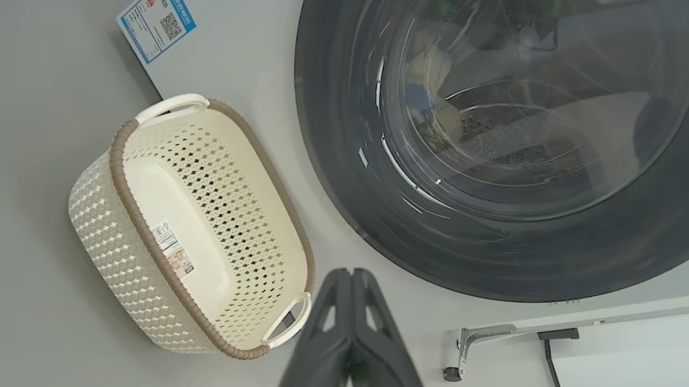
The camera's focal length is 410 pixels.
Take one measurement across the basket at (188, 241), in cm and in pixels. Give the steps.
Physical size: about 24.4 cm
Endpoints: (111, 288), (281, 186)
Size in the image = sqrt((281 - 111)^2 + (288 - 186)^2) = 198 px
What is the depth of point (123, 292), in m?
0.449
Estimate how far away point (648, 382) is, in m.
3.082
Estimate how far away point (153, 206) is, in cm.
55.2
